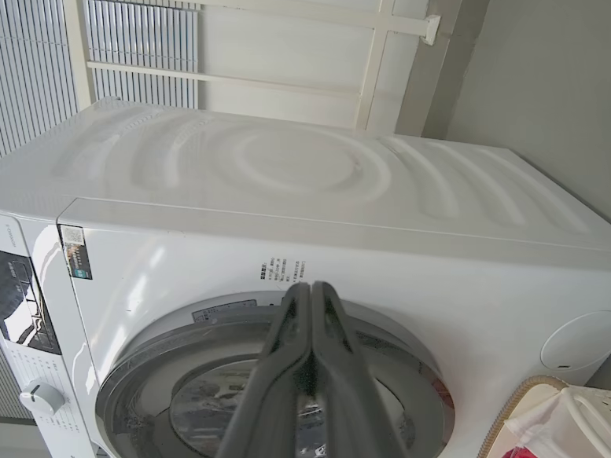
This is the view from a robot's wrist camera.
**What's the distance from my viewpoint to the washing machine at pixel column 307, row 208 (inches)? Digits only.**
18.5

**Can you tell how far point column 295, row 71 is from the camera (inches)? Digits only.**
50.1

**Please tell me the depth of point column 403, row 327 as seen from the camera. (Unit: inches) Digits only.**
18.1

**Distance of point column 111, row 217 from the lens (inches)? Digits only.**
15.9

